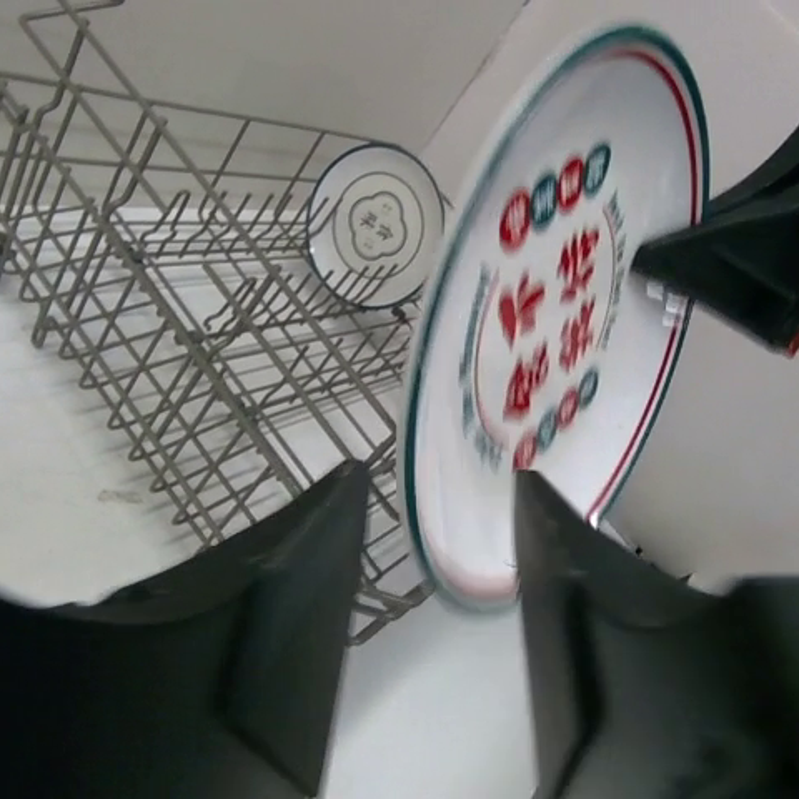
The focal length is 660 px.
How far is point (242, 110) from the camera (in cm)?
66.0
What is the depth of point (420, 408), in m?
0.169
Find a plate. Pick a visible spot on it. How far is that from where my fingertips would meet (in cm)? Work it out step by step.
Where the fingertips would meet: at (436, 478), depth ≈ 14.9 cm
Plate: at (546, 353), depth ≈ 24.8 cm
Ahead = object depth - fingertip depth = 24.8 - 14.9 = 9.9 cm
Right of the fingertips ≈ 3.8 cm
Down from the fingertips ≈ -3.6 cm
Distance = √(ahead² + right² + down²) = √(9.9² + 3.8² + (-3.6)²) = 11.2 cm
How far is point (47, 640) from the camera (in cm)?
4.3
